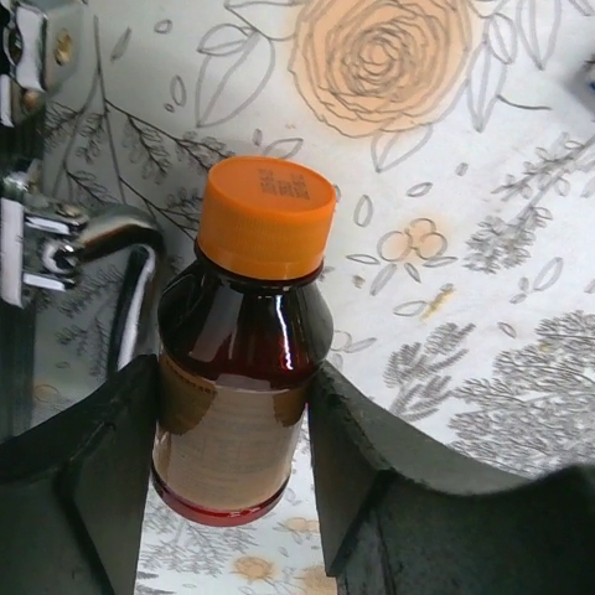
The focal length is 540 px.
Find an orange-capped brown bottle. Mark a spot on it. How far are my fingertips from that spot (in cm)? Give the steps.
Where the fingertips would meet: pixel (231, 370), depth ≈ 14.9 cm
Orange-capped brown bottle: pixel (246, 316), depth ≈ 11.7 cm
Ahead = object depth - fingertip depth = 11.7 - 14.9 = -3.2 cm
Right of the fingertips ≈ 0.4 cm
Down from the fingertips ≈ -1.6 cm
Total distance = √(ahead² + right² + down²) = √((-3.2)² + 0.4² + (-1.6)²) = 3.6 cm
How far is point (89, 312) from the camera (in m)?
0.17
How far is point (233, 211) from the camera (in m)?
0.11
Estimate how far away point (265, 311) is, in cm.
11.7
